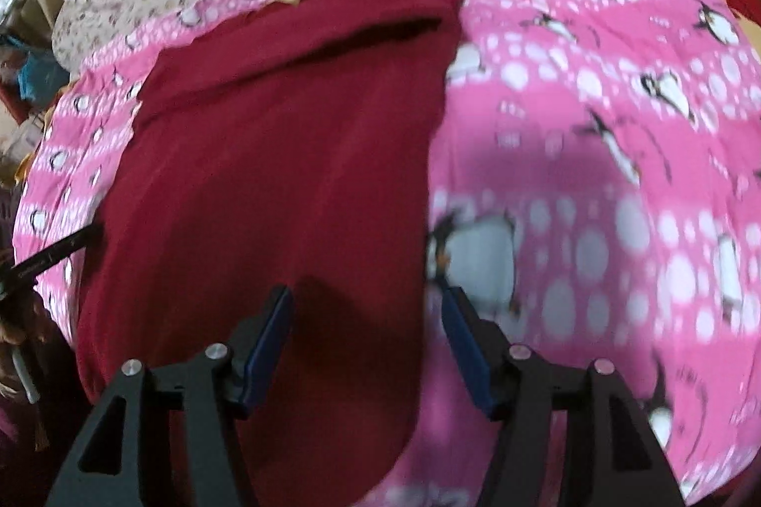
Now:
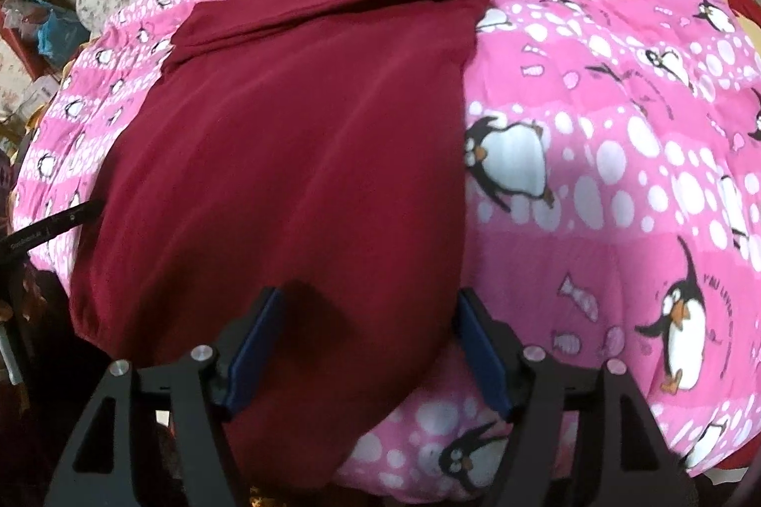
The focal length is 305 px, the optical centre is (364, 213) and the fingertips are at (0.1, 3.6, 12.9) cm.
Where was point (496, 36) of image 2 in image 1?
[467, 93]
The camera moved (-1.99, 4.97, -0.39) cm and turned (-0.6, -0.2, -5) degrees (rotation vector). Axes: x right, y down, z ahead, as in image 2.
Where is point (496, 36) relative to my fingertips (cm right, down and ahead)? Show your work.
In image 1: (467, 93)
Lens distortion: too large to triangulate
Depth: about 16.7 cm
Right of the camera: about 8.9 cm
Down from the camera: about -12.0 cm
From the fingertips = (right, down, depth) - fingertips = (8.9, -12.0, 16.7) - (0.1, 3.6, 12.9) = (8.8, -15.6, 3.8) cm
Between the fingers? no
